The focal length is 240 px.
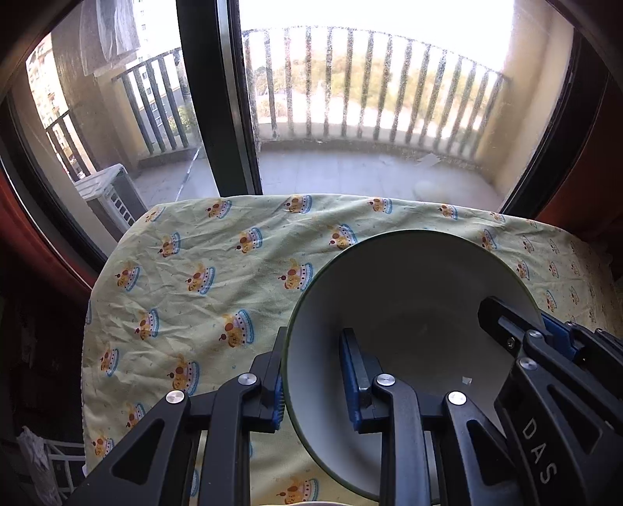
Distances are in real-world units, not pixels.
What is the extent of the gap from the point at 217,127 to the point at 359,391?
43.6 centimetres

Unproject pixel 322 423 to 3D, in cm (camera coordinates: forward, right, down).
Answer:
(8.1, 0.4, 6.0)

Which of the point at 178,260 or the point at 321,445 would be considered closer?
the point at 321,445

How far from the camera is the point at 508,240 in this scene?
0.299 meters

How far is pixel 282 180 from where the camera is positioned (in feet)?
1.728

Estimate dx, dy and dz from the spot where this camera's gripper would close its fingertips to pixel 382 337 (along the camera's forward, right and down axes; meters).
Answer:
(-0.008, 0.037, 0.001)

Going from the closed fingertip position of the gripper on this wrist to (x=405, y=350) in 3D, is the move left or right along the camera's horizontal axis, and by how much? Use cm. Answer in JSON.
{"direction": "right", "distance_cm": 5.1}

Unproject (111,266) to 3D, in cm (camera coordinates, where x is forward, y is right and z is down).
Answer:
(24.3, -28.0, -0.9)

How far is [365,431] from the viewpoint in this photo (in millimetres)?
66

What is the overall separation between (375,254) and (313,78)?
0.407 metres

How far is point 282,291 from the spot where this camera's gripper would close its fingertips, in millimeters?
125

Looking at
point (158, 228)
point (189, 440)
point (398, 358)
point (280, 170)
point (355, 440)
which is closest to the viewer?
point (189, 440)

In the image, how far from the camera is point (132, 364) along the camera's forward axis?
0.195 meters

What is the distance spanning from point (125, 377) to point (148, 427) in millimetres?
221

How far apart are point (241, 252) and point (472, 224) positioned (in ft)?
1.115

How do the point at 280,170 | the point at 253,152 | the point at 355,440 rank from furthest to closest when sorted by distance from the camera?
the point at 280,170
the point at 253,152
the point at 355,440

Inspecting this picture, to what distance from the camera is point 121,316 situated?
0.724 ft

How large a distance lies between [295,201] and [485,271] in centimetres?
26.3

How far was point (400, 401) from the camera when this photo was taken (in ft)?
0.217

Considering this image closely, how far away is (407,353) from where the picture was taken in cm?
11.9

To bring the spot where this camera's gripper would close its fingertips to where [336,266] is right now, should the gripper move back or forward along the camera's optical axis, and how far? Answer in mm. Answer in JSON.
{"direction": "back", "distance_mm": 21}

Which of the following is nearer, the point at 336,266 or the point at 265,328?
the point at 336,266

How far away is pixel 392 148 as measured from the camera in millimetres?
449

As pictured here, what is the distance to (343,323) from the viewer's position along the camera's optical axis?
11.5 centimetres

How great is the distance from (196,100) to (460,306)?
1.458 ft

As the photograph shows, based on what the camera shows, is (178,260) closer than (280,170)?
Yes

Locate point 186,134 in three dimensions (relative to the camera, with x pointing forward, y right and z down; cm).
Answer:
(160.9, -110.2, -119.4)
